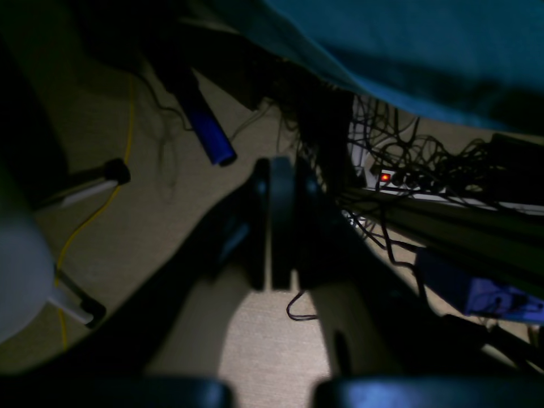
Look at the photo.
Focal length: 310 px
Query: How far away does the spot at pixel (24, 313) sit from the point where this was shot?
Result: 499 millimetres
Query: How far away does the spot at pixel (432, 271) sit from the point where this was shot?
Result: 350 millimetres
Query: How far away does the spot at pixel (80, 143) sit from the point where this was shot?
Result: 933 millimetres
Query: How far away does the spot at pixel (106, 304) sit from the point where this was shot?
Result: 991 millimetres
